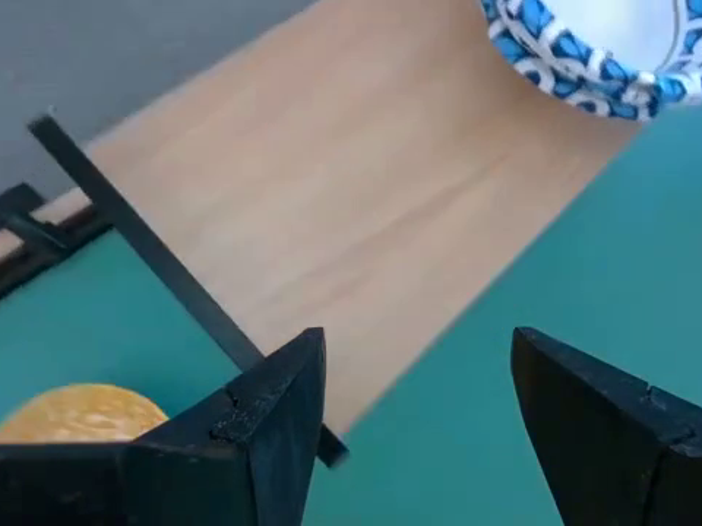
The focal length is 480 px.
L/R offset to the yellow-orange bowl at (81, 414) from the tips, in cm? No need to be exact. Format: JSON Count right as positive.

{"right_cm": -21}

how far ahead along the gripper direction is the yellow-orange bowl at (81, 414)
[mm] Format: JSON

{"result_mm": 166}

